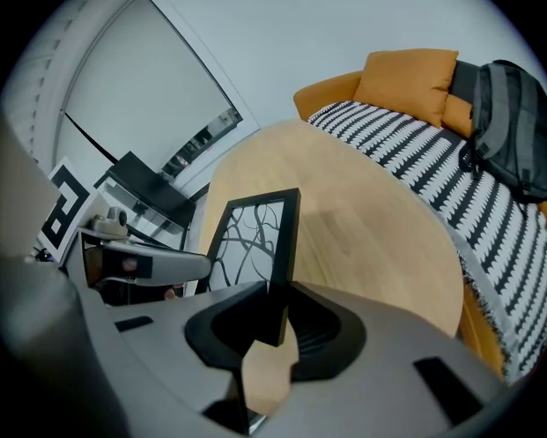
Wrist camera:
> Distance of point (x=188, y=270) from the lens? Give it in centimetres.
Around 10.9cm
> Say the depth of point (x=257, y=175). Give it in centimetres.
Around 40.5cm
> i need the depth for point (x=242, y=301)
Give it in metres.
Around 0.075m
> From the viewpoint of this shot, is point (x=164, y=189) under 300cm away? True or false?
True
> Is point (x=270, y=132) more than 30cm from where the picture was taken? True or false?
True
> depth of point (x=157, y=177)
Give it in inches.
Around 49.9in
